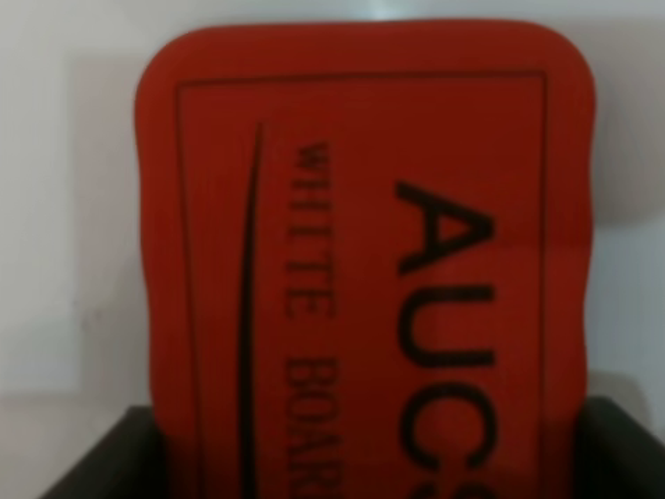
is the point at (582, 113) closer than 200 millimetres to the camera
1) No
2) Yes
2
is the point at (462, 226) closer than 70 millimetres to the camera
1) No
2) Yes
1
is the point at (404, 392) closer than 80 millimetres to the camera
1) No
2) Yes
1
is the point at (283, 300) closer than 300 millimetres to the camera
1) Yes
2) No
1
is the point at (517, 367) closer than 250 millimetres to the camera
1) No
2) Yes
2
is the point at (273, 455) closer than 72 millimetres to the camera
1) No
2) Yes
1
